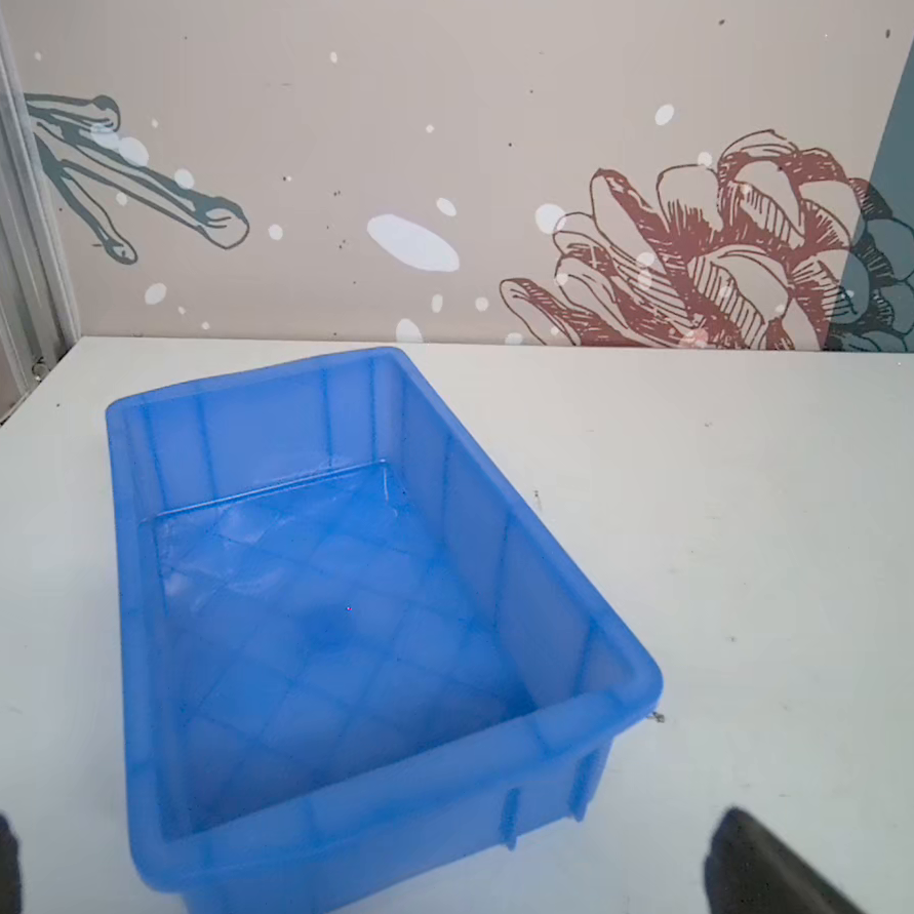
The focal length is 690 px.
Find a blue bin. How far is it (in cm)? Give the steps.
Position in the image: (384, 676)
Edges: (246, 373), (435, 866)
Size in pixels = sqrt((435 - 246)^2 + (866 - 373)^2) = 528 px
Actual size: about 19.3 cm
Depth = focal length * actual size / size in pixels = 690 * 19.3 / 528 = 25.2 cm
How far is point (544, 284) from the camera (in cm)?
47.3
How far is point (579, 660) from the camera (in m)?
0.202
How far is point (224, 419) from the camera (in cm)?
30.8
